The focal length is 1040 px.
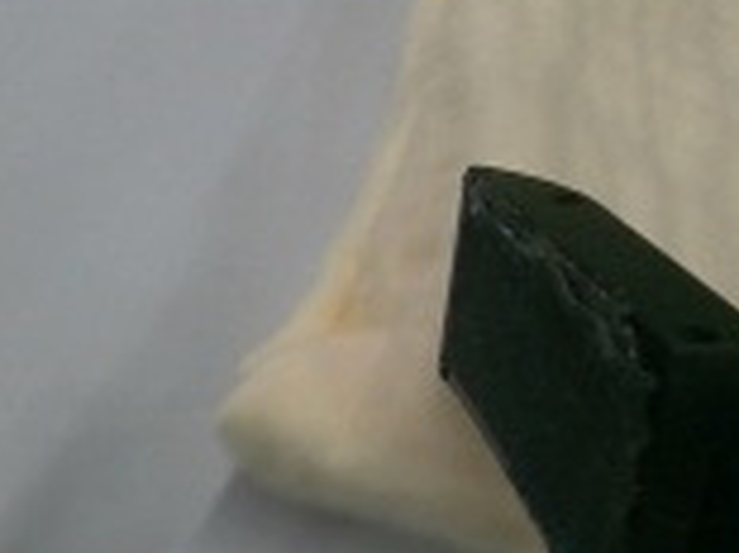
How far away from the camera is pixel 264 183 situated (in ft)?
0.558

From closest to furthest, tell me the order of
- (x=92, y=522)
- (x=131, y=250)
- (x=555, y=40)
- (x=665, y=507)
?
(x=665, y=507)
(x=92, y=522)
(x=131, y=250)
(x=555, y=40)

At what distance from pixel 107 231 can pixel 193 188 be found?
1.6cm

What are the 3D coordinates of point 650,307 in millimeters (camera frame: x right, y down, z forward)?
(21, 2, 86)

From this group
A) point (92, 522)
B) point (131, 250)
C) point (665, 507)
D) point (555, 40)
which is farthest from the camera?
point (555, 40)

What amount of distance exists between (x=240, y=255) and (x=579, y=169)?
56 millimetres

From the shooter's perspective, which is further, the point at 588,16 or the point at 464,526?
the point at 588,16

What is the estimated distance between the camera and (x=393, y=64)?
18.7 centimetres

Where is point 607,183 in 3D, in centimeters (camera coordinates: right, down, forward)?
(3.6, -1.5, 17.6)

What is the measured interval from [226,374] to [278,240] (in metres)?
0.025

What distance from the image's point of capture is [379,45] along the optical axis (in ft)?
0.619

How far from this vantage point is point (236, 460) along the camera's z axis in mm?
146

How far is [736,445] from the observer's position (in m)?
0.083

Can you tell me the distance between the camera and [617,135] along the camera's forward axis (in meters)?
0.182

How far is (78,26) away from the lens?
0.178m

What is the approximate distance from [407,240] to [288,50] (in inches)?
1.81

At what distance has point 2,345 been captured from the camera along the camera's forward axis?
147 millimetres

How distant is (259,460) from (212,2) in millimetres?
88

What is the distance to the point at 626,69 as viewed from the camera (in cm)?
18.9

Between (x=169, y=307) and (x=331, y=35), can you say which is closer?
(x=169, y=307)

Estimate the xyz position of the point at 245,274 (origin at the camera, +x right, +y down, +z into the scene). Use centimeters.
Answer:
(-2.0, 0.0, 16.1)

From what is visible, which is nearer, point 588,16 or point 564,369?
point 564,369
